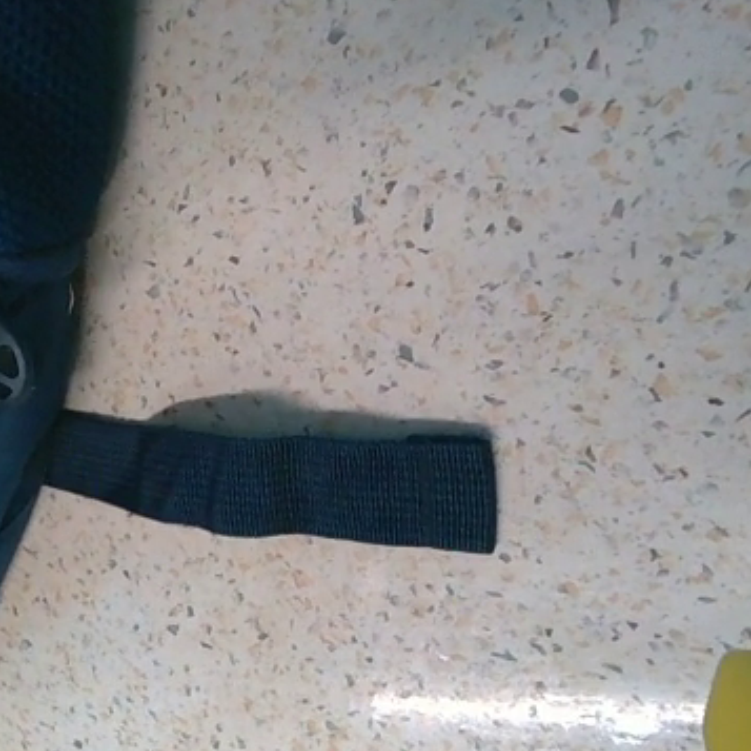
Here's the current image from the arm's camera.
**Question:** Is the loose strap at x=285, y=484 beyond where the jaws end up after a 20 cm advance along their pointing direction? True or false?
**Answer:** false

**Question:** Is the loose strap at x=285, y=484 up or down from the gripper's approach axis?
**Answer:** down

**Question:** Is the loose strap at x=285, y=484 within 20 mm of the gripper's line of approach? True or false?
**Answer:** false

